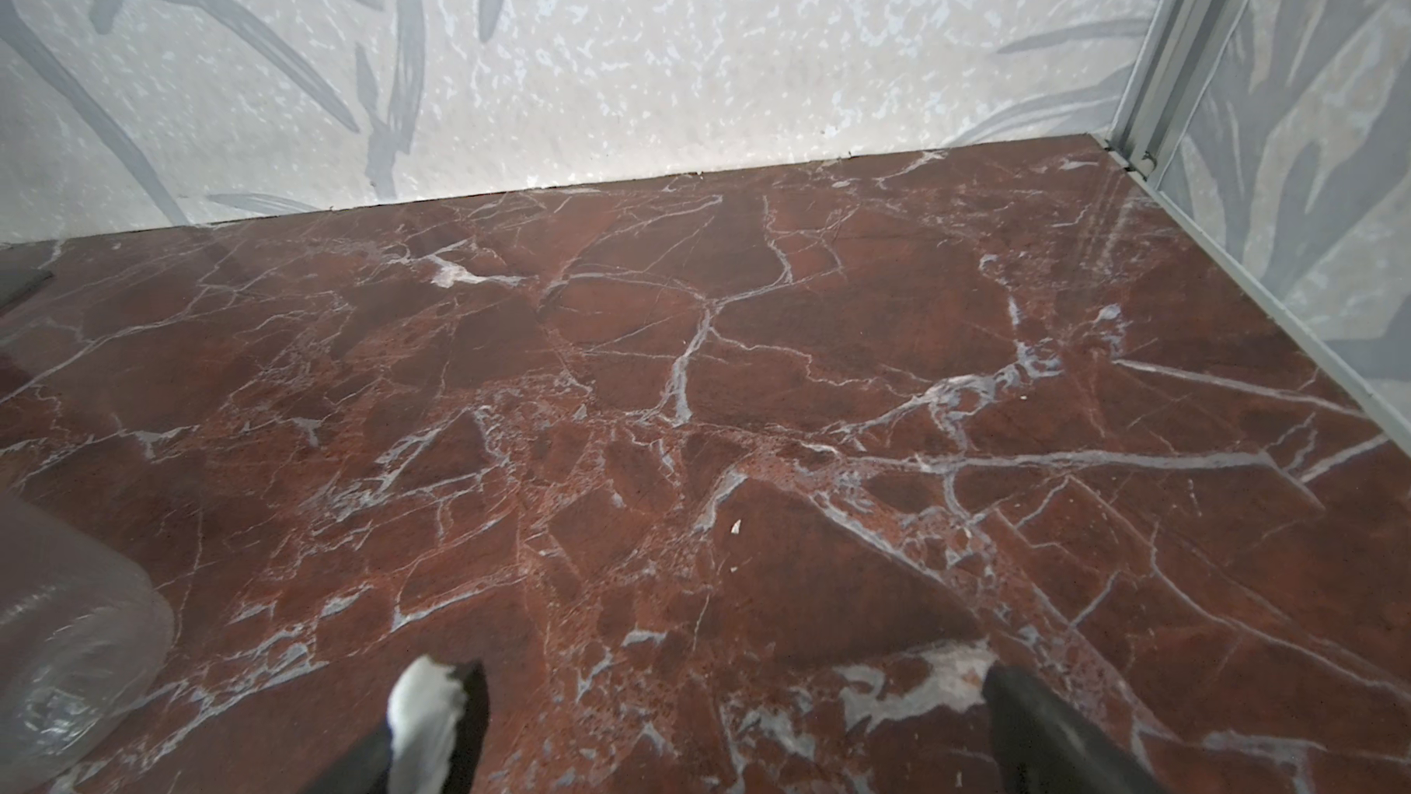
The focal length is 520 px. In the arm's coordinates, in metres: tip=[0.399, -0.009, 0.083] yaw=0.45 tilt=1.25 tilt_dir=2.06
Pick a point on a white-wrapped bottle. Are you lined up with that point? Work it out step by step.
White-wrapped bottle: pixel (111, 662)
Spot straight below the gripper: (763, 782)
Offset right in the picture ~ -0.240 m
Offset up in the picture ~ 0.036 m
Picture right, in the arm's axes = (cos(yaw), sin(yaw)) = (cos(0.45), sin(0.45)) = (0.900, 0.435)
Picture up, in the arm's axes = (-sin(yaw), cos(yaw)) = (-0.435, 0.900)
Move = offset right * picture right + offset up * picture up = -0.240 * (0.900, 0.435) + 0.036 * (-0.435, 0.900) = (-0.232, -0.072) m
New position = tip + move = (0.399, -0.009) + (-0.232, -0.072) = (0.167, -0.081) m
Length of the move = sqrt((-0.232)**2 + (-0.072)**2) = 0.243 m
Lined up (within 0.02 m)? 0.243 >= 0.02, so no
